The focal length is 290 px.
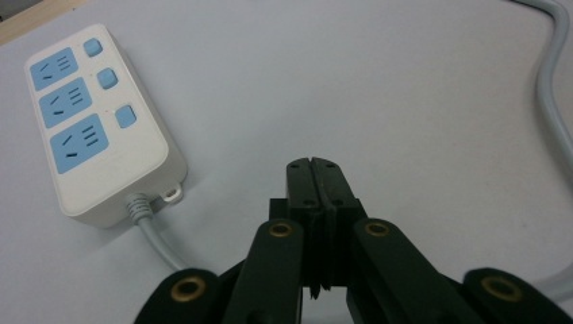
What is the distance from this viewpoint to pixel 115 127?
0.19m

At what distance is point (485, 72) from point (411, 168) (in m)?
0.10

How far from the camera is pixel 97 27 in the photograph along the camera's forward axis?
244 mm

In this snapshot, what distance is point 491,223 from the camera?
0.16 metres

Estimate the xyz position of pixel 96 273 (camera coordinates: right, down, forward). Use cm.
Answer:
(-11.5, 6.8, 17.7)

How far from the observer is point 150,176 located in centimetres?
17.3

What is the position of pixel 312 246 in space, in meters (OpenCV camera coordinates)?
(0.007, 0.023, 0.081)

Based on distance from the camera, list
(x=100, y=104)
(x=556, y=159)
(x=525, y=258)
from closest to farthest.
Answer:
1. (x=525, y=258)
2. (x=556, y=159)
3. (x=100, y=104)

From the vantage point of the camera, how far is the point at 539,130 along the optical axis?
181mm

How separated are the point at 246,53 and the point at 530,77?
0.21 meters

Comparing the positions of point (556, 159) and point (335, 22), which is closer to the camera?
point (556, 159)

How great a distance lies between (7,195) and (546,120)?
0.37m

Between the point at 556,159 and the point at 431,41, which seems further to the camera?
the point at 431,41

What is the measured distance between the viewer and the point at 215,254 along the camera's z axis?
17.3cm

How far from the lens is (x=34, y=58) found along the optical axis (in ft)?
0.77

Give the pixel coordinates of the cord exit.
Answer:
(139, 204)

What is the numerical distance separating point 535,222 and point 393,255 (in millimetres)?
148

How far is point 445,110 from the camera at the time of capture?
0.20 metres
